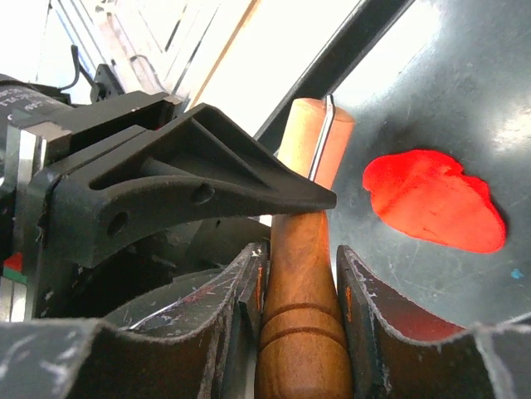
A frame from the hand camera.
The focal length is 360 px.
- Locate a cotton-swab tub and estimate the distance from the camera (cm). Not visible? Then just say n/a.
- n/a
